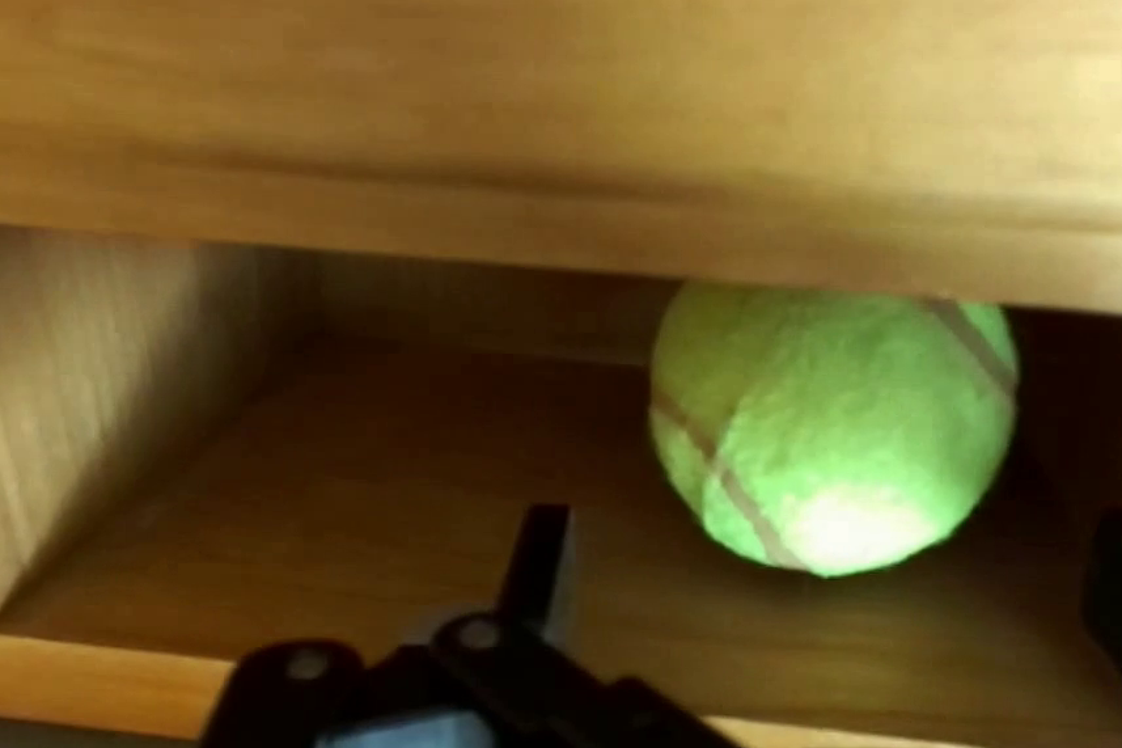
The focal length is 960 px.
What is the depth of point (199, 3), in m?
0.104
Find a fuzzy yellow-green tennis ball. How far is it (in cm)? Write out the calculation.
Pixel: (833, 396)
Edges: (649, 422), (1007, 445)
Size in the image = √((1007 - 649)² + (445 - 422)²) = 359 px
Real size ≈ 6.3 cm
Depth = focal length · real size / size in the image = 960 · 6.3 / 359 = 16.8 cm
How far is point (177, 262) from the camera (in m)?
0.194
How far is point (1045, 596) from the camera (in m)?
0.191
